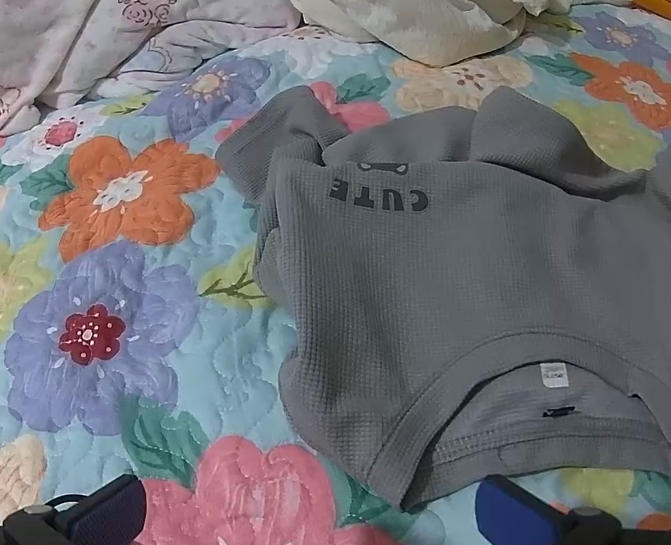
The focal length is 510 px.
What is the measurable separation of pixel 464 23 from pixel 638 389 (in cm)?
43.7

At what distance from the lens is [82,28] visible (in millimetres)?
541

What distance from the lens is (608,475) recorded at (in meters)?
0.239

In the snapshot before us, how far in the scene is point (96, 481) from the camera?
0.259 m

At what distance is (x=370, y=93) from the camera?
513 mm

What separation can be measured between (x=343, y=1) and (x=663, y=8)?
55.7 cm

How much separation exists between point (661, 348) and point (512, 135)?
0.573 ft

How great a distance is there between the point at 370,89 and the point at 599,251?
0.301 meters

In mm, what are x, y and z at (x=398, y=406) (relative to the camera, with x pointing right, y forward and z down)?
(33, 260, 69)

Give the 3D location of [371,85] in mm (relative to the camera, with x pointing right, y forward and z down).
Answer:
(39, 525, -202)

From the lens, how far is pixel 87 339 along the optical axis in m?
0.331

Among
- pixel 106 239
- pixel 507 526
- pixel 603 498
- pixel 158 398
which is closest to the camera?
pixel 507 526

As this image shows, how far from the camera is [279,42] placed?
58.8 cm

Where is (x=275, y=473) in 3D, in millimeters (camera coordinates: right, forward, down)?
(-32, 257, 106)

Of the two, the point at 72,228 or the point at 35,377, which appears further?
the point at 72,228

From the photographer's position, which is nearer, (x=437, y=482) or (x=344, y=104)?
(x=437, y=482)

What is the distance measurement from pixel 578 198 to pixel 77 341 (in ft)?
1.236

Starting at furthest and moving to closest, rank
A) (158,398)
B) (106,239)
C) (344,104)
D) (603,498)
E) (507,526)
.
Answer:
(344,104) → (106,239) → (158,398) → (603,498) → (507,526)

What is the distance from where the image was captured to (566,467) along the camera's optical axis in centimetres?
24.5

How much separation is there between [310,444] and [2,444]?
8.37 inches

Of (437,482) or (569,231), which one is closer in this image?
(437,482)

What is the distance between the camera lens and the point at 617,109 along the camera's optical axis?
18.78 inches

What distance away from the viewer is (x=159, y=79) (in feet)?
1.932
